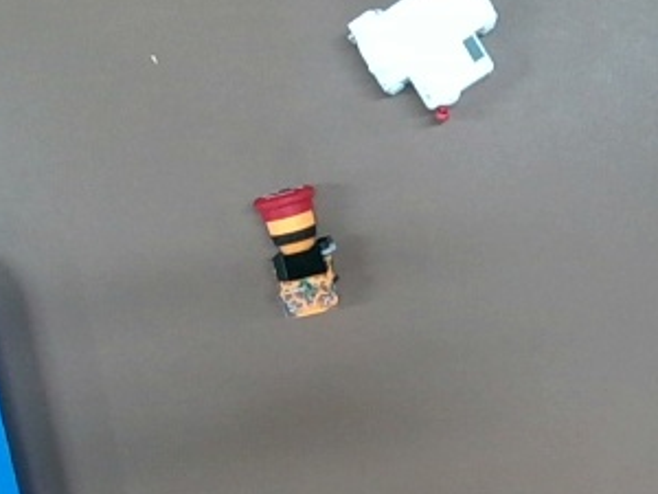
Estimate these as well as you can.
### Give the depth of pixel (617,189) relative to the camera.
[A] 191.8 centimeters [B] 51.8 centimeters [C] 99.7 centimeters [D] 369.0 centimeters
[B] 51.8 centimeters

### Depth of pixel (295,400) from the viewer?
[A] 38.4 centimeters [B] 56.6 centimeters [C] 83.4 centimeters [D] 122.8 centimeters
[B] 56.6 centimeters

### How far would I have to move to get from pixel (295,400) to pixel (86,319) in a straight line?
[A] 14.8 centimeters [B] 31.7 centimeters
[A] 14.8 centimeters

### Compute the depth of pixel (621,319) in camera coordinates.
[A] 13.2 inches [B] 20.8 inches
[B] 20.8 inches

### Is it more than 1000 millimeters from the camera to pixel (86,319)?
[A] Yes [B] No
[B] No

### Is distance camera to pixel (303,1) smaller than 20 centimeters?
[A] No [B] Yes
[A] No

